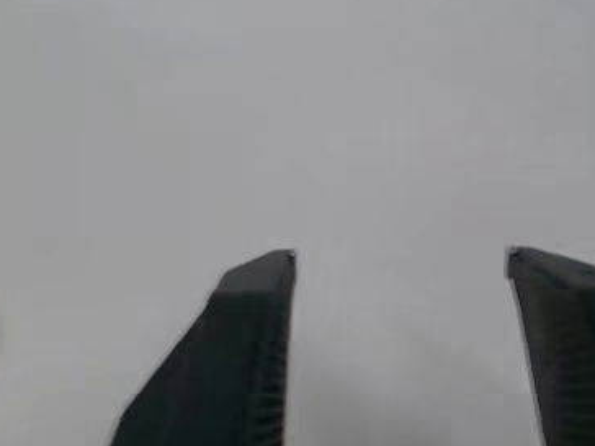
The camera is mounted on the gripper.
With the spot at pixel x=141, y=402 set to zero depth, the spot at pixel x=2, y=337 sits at 3.8 inches.
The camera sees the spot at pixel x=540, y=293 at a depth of 3.4 inches.
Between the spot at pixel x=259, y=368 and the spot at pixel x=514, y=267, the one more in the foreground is the spot at pixel x=259, y=368.
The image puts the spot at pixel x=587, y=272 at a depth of 3.2 inches.
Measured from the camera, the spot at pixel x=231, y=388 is 2.6 inches away.
